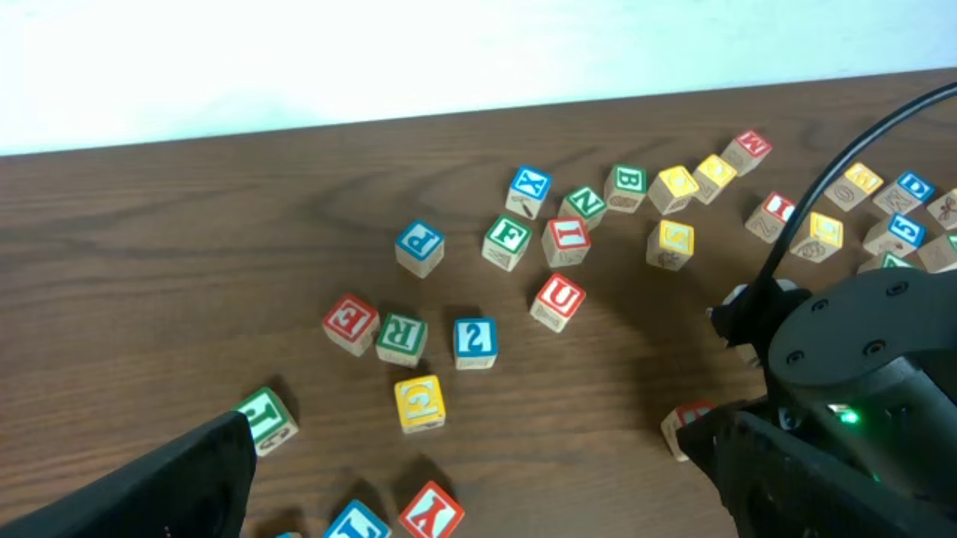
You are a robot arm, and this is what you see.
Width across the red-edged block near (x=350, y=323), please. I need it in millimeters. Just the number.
36
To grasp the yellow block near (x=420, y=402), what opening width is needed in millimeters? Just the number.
30
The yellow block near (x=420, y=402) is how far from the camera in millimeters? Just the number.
329
